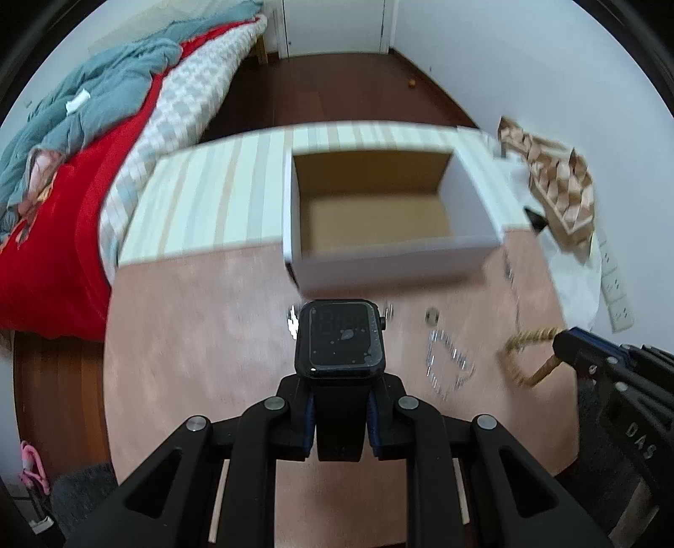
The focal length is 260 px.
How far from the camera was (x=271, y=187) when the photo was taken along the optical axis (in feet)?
0.970

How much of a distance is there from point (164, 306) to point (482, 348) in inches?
13.25

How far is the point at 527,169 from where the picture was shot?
62.9 centimetres

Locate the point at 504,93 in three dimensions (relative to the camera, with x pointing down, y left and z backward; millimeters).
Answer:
(-827, -710, -702)

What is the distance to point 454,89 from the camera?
1.033 meters

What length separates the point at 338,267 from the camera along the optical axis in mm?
205

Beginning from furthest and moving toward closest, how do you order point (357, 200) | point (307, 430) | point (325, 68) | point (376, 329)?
point (325, 68) > point (357, 200) > point (376, 329) > point (307, 430)

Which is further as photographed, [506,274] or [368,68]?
[368,68]

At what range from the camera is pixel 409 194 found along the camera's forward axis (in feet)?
0.950

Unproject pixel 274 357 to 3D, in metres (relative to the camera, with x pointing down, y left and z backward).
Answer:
(0.064, 0.058, -0.221)

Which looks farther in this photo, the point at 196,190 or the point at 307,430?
the point at 196,190

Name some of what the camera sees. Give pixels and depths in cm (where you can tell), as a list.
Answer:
- open white cardboard box [381,213]: 27.9 cm
- black smartwatch [339,338]: 9.4 cm
- bed [63,177]
- thin silver bracelet [446,364]
- ring [431,316]

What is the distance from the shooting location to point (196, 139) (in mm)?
417

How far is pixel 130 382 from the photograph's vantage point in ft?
0.656

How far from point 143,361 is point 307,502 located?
218mm

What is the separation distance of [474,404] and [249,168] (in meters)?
0.385

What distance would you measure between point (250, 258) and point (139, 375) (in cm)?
18.3

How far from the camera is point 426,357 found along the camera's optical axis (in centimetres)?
22.2
